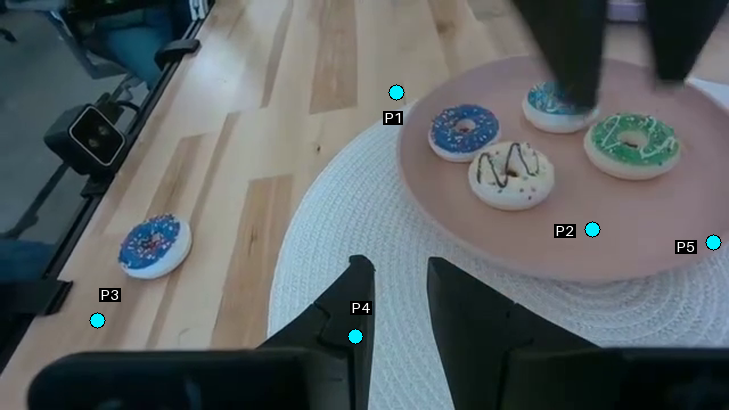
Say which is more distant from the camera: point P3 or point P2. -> point P3
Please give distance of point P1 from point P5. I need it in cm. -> 24.3
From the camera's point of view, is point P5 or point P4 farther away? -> point P5
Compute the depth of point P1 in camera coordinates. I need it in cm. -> 33.4
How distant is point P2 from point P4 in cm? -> 19.4
